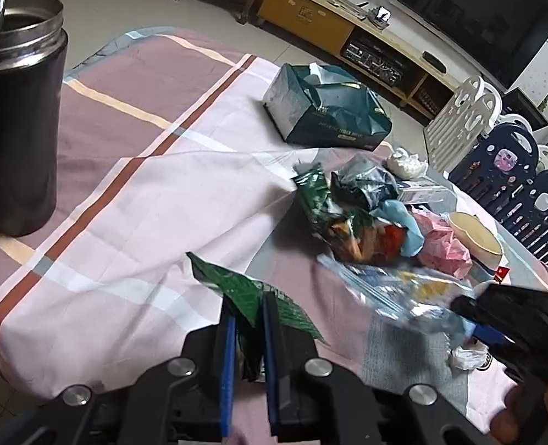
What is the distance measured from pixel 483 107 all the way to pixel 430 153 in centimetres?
51.1

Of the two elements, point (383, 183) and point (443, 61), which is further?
point (443, 61)

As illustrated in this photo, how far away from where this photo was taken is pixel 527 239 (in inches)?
62.30

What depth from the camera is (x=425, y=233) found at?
13.90 inches

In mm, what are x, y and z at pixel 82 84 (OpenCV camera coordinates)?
(-212, -155, 312)

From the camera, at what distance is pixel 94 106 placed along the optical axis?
0.302 m

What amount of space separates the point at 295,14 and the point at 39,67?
224.4 centimetres

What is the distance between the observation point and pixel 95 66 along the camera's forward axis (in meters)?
0.340

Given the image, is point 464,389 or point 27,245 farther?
point 464,389

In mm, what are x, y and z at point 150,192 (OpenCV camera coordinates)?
(-102, -25, 267)

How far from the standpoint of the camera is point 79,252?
0.211 m

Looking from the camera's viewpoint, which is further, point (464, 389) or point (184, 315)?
point (464, 389)

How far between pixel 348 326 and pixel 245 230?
0.121 metres

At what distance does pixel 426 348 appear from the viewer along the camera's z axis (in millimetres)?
302

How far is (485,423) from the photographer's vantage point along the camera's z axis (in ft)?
0.890

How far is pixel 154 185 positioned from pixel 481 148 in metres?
1.627

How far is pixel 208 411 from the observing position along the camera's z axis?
0.213ft

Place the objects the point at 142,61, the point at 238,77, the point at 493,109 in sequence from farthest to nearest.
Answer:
the point at 493,109, the point at 238,77, the point at 142,61

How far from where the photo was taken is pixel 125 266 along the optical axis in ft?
0.728

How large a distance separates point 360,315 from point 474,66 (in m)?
2.768

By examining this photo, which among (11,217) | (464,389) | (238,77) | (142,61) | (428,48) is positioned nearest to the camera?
(11,217)

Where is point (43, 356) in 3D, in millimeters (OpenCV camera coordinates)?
(-135, 81, 155)

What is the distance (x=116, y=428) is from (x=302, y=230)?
27.1 cm
